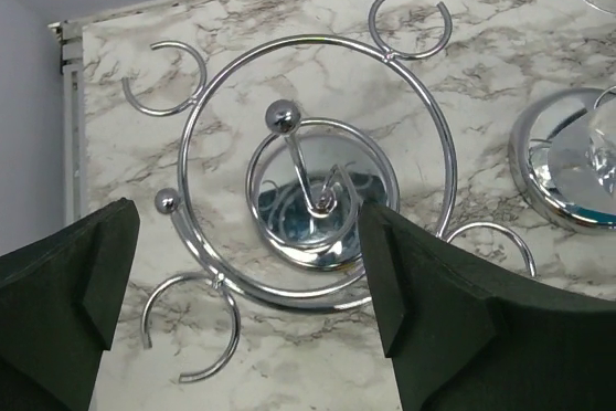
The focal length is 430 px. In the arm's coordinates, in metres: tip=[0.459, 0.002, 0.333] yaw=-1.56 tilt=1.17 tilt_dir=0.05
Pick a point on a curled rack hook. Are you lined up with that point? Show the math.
Curled rack hook: at (182, 277)
Going straight down, the gripper lands at: (290, 262)
Gap right in the picture ≈ -0.115 m
Gap up in the picture ≈ -0.013 m
Picture right, in the arm's axes = (cos(yaw), sin(yaw)) = (cos(-1.56), sin(-1.56)) = (0.011, -1.000)
Picture up, in the arm's axes = (-sin(yaw), cos(yaw)) = (1.000, 0.011)
Move = gap right · picture right + gap up · picture up = -0.115 · (0.011, -1.000) + (-0.013) · (1.000, 0.011) = (-0.014, 0.115) m
Target = tip + move = (0.459, 0.002) + (-0.014, 0.115) = (0.445, 0.117) m
Length of the move = √((-0.014)² + 0.115²) = 0.116 m
Lined up (within 0.02 m)? 0.116 ≥ 0.02, so no
